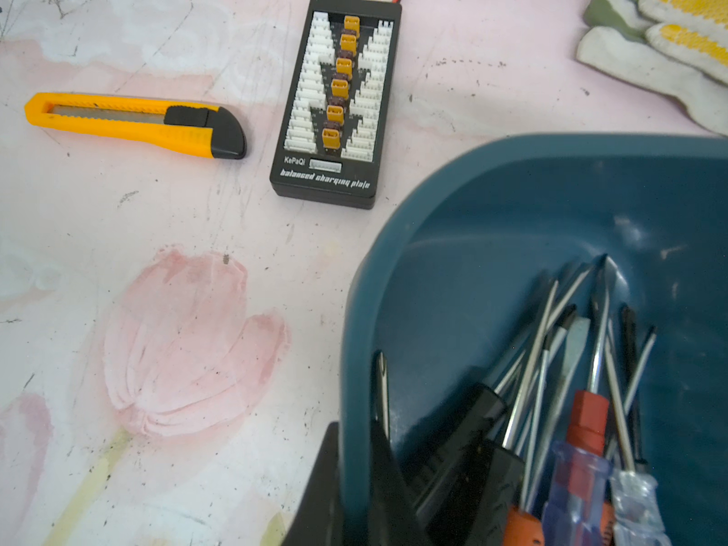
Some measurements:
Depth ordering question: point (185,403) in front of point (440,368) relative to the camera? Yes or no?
no
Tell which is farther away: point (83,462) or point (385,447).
point (83,462)
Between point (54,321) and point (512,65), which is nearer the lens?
point (54,321)
